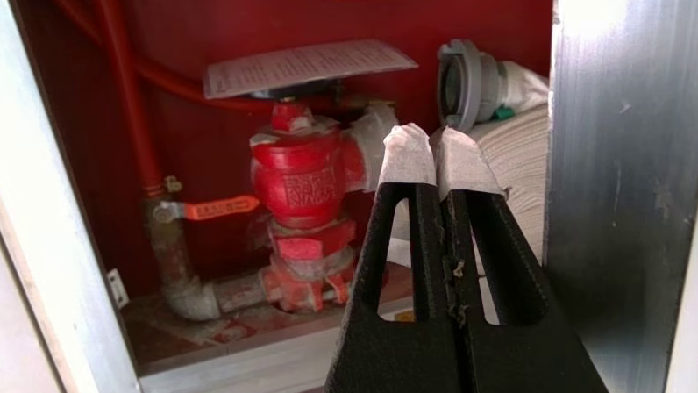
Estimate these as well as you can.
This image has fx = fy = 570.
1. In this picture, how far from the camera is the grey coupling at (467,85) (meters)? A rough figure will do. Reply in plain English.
In camera coordinates, the grey coupling at (467,85) has a depth of 0.60 m.
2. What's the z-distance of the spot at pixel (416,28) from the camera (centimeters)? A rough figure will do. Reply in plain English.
The z-distance from the camera to the spot at pixel (416,28) is 68 cm.
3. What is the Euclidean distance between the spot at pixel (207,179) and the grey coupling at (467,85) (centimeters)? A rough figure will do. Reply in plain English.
From the spot at pixel (207,179) to the grey coupling at (467,85) it is 33 cm.
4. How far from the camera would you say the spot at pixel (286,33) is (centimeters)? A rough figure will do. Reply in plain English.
The depth of the spot at pixel (286,33) is 65 cm.
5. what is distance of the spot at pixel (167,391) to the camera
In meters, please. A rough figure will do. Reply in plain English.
Measured from the camera, the spot at pixel (167,391) is 0.61 m away.
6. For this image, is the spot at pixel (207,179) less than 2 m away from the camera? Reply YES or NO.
YES
